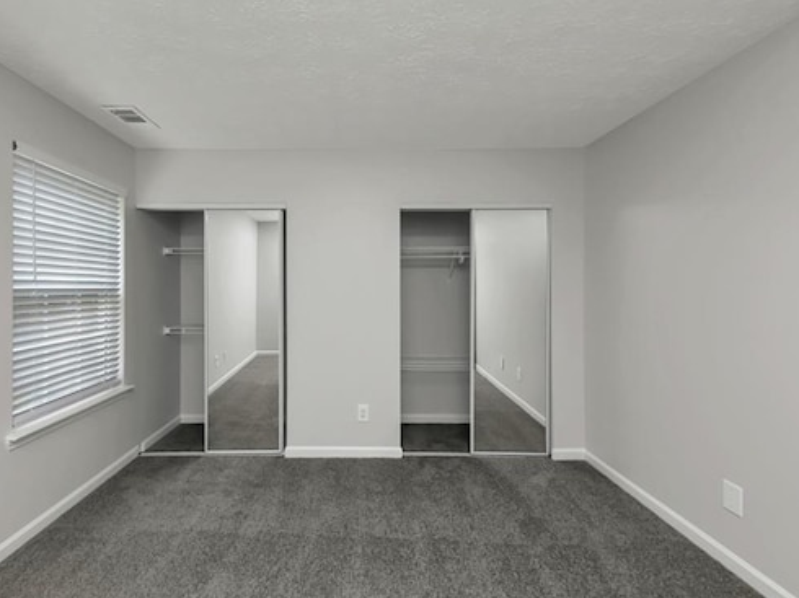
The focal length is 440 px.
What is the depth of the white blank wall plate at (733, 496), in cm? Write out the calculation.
Edge pixels: (723, 479), (742, 517)
Physical span ~ 20.1 cm
Span in the image = sqrt((742 - 723)**2 + (517 - 479)**2) = 42 px
Depth = focal length * physical span / span in the image = 440 * 20.1 / 42 = 210.6 cm
